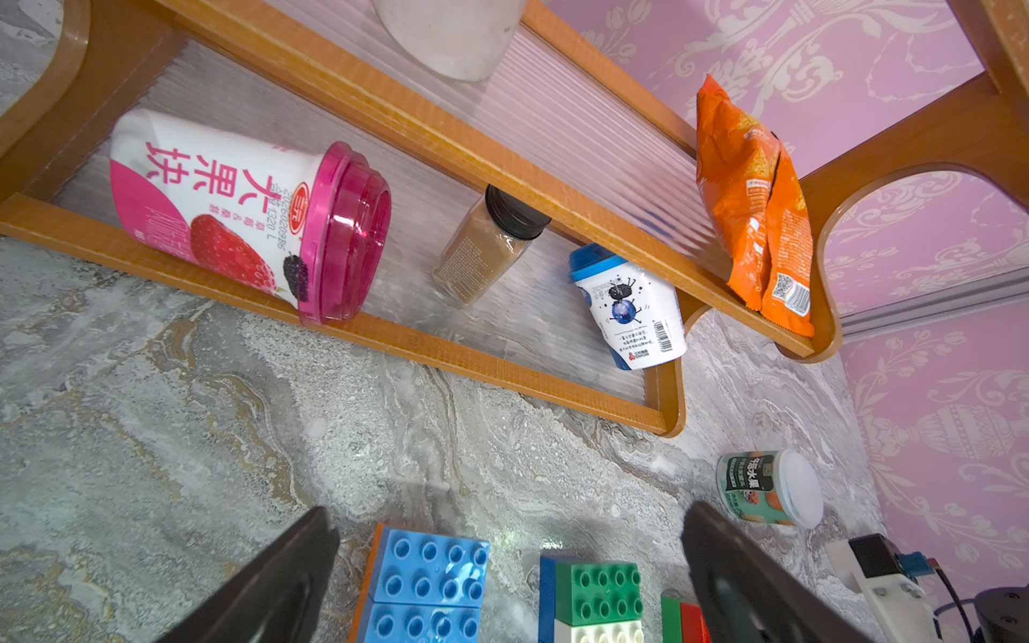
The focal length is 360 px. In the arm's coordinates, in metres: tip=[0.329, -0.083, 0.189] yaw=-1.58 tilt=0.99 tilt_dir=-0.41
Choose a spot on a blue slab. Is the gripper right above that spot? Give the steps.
Blue slab: at (429, 574)
Spot straight below the gripper: (371, 500)
Error right in the picture ≈ 0.028 m
Error up in the picture ≈ -0.036 m
Picture right, in the arm's axes = (cos(yaw), sin(yaw)) = (cos(-1.58), sin(-1.58)) = (-0.009, -1.000)
Picture up, in the arm's axes = (-sin(yaw), cos(yaw)) = (1.000, -0.009)
Move = error right × picture right + error up × picture up = 0.028 × (-0.009, -1.000) + (-0.036) × (1.000, -0.009) = (-0.036, -0.028) m
Target = tip + move = (0.329, -0.083) + (-0.036, -0.028) = (0.293, -0.111) m
Distance to move = √((-0.036)² + (-0.028)²) = 0.046 m
Lined up (within 0.02 m)? 0.046 ≥ 0.02, so no
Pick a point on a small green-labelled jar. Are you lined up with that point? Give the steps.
Small green-labelled jar: at (769, 490)
Spot straight below the gripper: (371, 500)
Error right in the picture ≈ 0.366 m
Error up in the picture ≈ 0.001 m
Picture right, in the arm's axes = (cos(yaw), sin(yaw)) = (cos(-1.58), sin(-1.58)) = (-0.009, -1.000)
Picture up, in the arm's axes = (-sin(yaw), cos(yaw)) = (1.000, -0.009)
Move = error right × picture right + error up × picture up = 0.366 × (-0.009, -1.000) + 0.001 × (1.000, -0.009) = (-0.002, -0.366) m
Target = tip + move = (0.329, -0.083) + (-0.002, -0.366) = (0.327, -0.449) m
Distance to move = √((-0.002)² + (-0.366)²) = 0.366 m
Lined up (within 0.02 m)? 0.366 ≥ 0.02, so no
